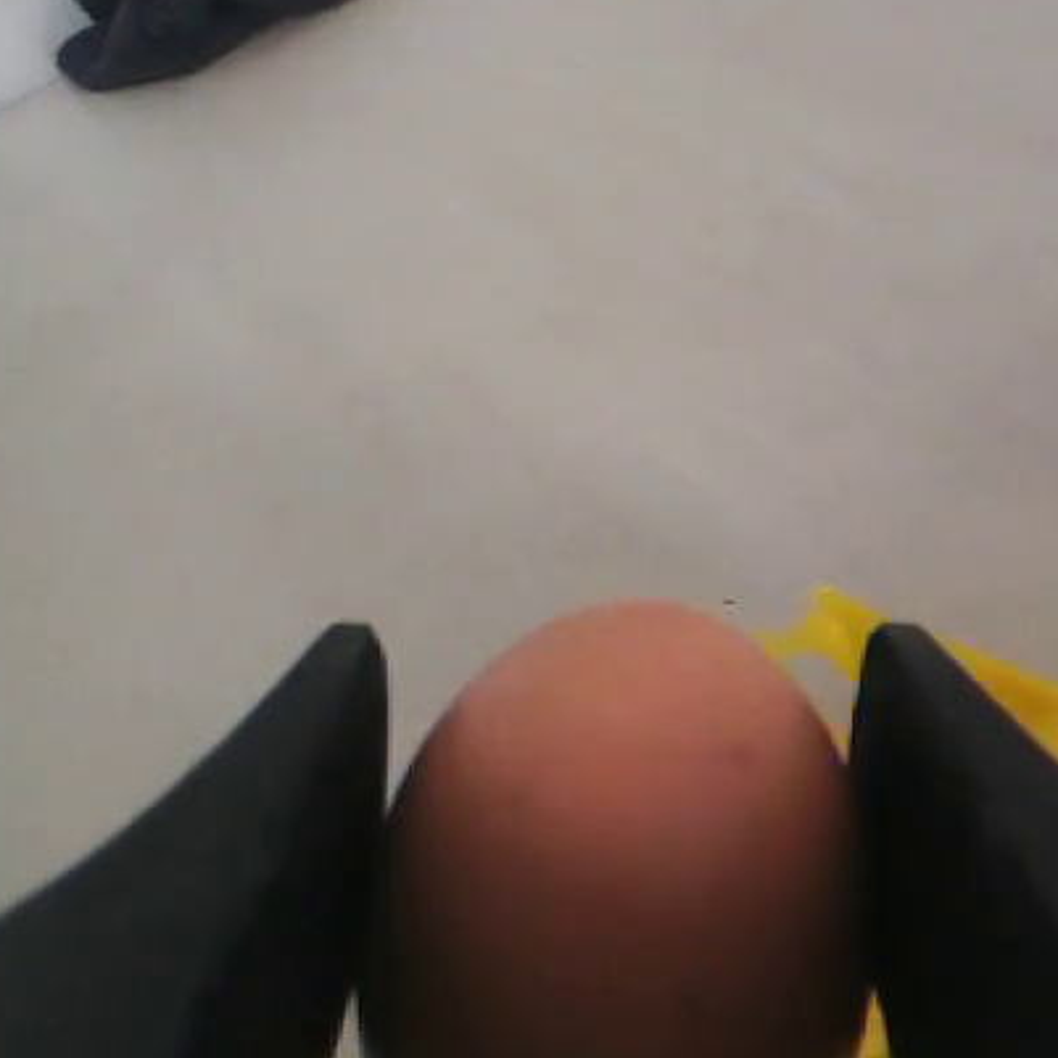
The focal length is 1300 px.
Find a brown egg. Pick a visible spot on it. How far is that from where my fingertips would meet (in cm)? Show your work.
Where the fingertips would meet: at (628, 719), depth ≈ 12.0 cm
Brown egg: at (623, 824), depth ≈ 9.5 cm
Ahead = object depth - fingertip depth = 9.5 - 12.0 = -2.5 cm
Right of the fingertips ≈ 0.0 cm
Down from the fingertips ≈ 0.1 cm
Total distance = sqrt(ahead^2 + right^2 + down^2) = sqrt((-2.5)^2 + 0.0^2 + 0.1^2) = 2.5 cm
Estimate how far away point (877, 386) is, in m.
0.325
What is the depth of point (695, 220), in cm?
41.3
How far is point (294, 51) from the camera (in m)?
0.652
